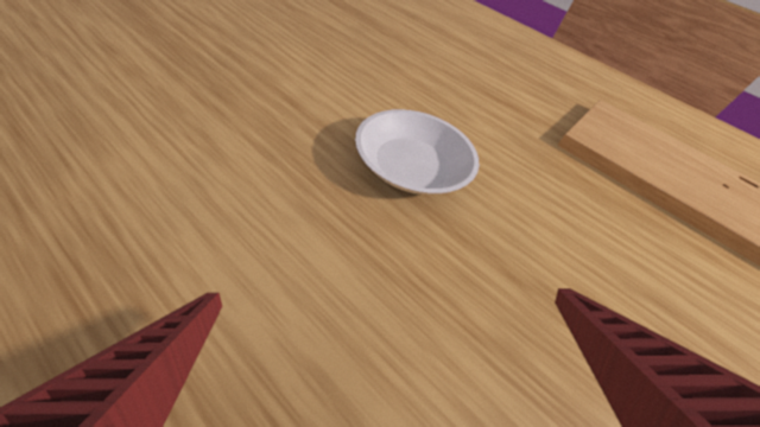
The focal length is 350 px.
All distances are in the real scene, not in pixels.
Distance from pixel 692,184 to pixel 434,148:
20 centimetres
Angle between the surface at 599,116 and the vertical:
90°
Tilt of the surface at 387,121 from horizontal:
52°
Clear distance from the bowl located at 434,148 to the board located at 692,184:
10 centimetres
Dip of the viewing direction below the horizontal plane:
48°
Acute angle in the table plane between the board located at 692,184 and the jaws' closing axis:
42°
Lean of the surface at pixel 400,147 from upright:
90°
